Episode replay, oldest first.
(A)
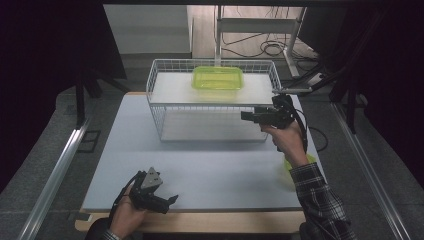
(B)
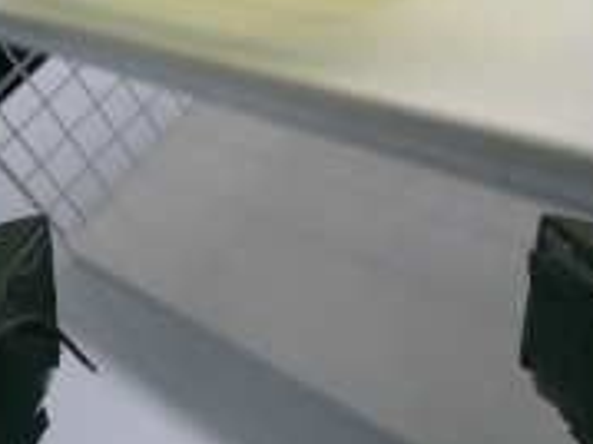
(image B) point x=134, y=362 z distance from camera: 0.370 metres
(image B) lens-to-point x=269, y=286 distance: 0.355 metres
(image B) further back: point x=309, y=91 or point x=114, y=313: point x=114, y=313
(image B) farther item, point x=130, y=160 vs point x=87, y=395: point x=130, y=160
